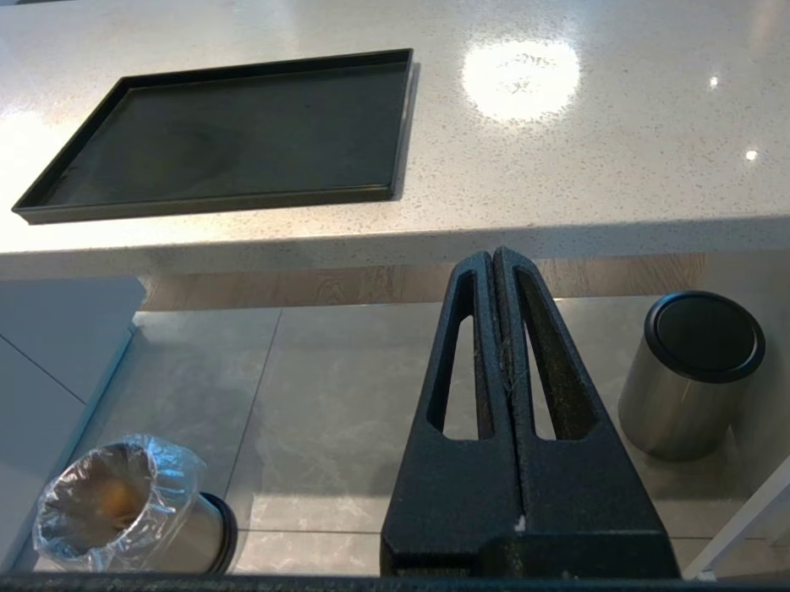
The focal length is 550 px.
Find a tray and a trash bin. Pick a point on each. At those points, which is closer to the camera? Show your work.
Tray: at (257, 136), depth ≈ 55.1 cm
Trash bin: at (701, 345), depth ≈ 94.7 cm
Compare the depths: 55.1 < 94.7
Closer to the camera: tray
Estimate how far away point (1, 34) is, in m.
0.824
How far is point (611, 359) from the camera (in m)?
1.277
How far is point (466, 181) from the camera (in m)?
0.474
